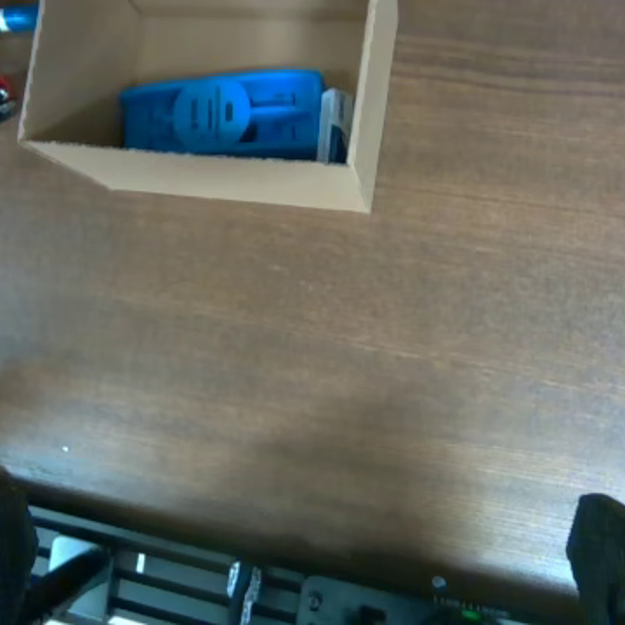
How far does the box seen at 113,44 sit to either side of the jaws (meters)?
0.136 m left, more or less.
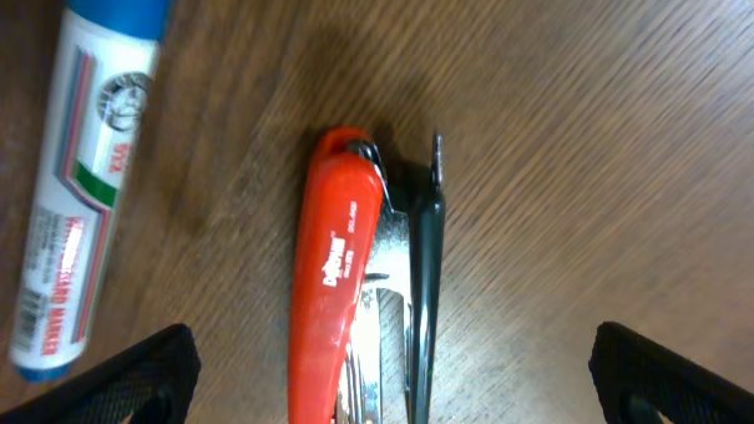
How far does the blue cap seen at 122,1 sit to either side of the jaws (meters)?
0.049 m left, more or less.
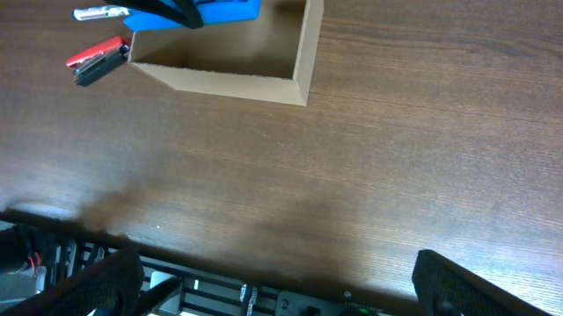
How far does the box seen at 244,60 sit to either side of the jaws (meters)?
0.050 m left, more or less.
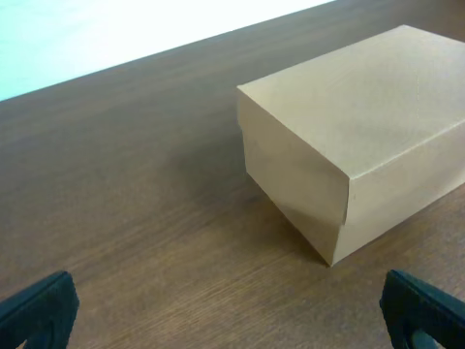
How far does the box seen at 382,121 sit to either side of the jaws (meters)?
0.102 m right, more or less.
